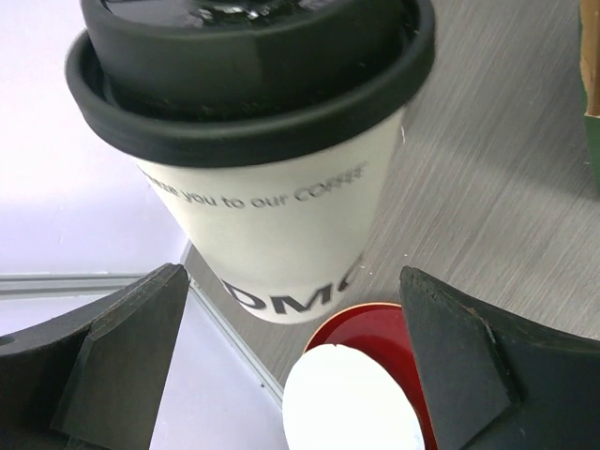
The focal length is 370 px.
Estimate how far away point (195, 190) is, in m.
0.087
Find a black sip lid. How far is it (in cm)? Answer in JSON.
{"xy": [175, 80], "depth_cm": 7.0}
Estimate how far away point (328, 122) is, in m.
0.070
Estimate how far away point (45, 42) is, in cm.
49.0
